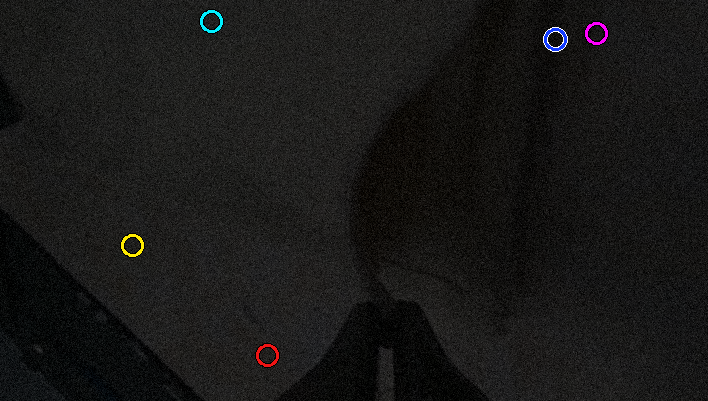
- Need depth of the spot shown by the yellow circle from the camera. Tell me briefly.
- 31.0 cm or so.
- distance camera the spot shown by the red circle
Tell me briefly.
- It's about 26.5 cm away.
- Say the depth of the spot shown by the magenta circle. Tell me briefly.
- Approximately 12.9 cm.
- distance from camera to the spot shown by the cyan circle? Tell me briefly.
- Somewhere near 20.9 cm.
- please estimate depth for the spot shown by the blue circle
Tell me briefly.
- Maybe 13.5 cm.
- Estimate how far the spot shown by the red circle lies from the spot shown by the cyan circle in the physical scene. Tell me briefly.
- About 12.4 cm apart.
